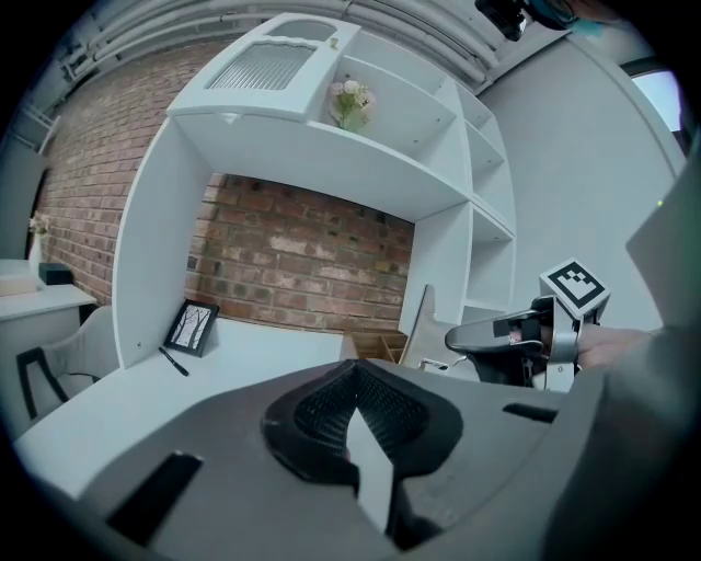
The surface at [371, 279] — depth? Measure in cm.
Roughly 60.7 cm from the viewpoint.
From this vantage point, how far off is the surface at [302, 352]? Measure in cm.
46.1 cm.
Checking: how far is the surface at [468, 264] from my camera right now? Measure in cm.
I'd say 34.4 cm.
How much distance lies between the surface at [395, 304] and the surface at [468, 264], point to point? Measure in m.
Best guess: 0.342 m.
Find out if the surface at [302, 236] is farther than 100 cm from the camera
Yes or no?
No
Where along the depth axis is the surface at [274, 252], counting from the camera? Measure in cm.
50.4 cm.
